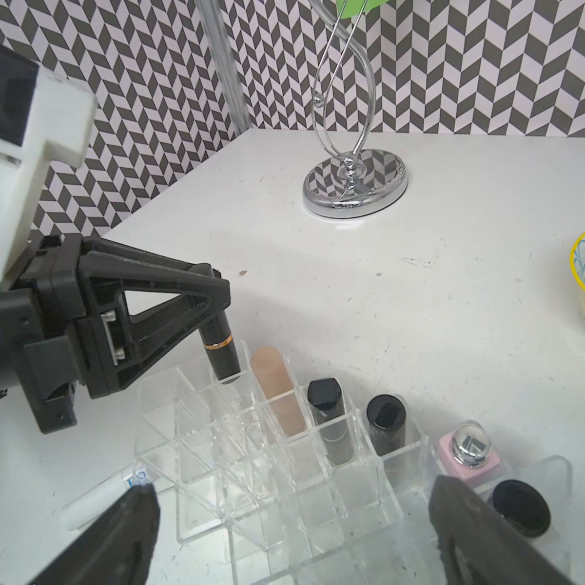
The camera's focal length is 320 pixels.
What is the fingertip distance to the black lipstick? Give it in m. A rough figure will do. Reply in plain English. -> Around 0.14m to the black lipstick.
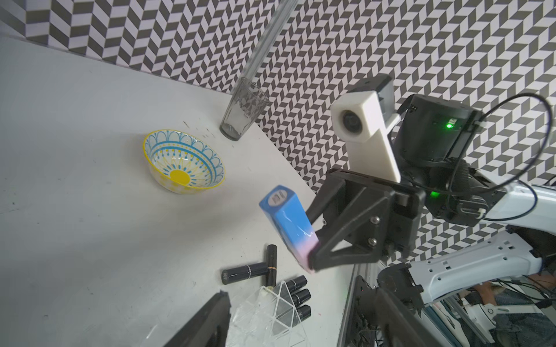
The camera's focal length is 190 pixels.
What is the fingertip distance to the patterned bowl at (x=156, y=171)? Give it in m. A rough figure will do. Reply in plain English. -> Around 0.28m to the patterned bowl at (x=156, y=171).
